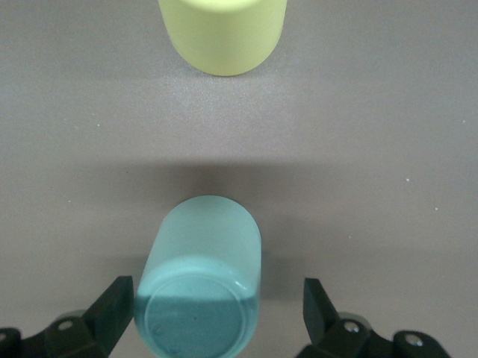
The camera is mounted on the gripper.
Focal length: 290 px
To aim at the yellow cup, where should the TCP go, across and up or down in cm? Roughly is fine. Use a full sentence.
Depth aside, aligning with the yellow cup needs a move of 0 cm to the right and 13 cm up.
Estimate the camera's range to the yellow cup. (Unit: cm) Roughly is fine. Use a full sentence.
Seen from the camera, the yellow cup lies at a depth of 13 cm.
